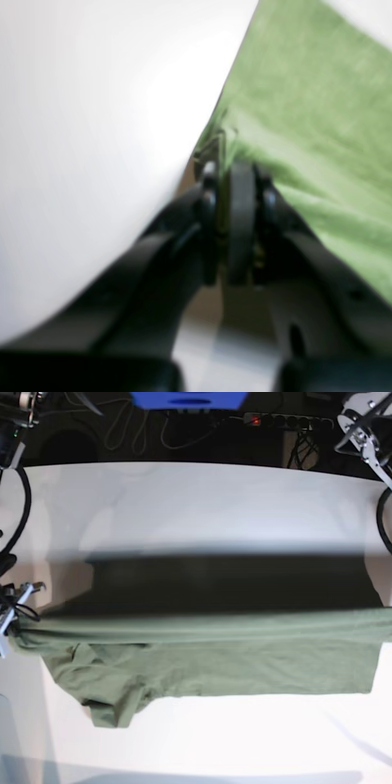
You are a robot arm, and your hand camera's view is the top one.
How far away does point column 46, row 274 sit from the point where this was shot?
About 0.220 meters from the camera.
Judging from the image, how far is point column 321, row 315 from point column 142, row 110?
My estimate is 0.209 meters.
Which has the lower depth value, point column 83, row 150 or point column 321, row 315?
Point column 321, row 315 is nearer the lens.
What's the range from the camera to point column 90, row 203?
It's about 0.227 meters away.
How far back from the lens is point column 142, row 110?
Maybe 0.237 meters.
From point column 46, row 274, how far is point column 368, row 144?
It comes to 0.271 meters.
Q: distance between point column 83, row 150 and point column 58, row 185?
Around 0.031 meters.
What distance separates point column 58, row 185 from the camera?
I'd estimate 0.226 meters.
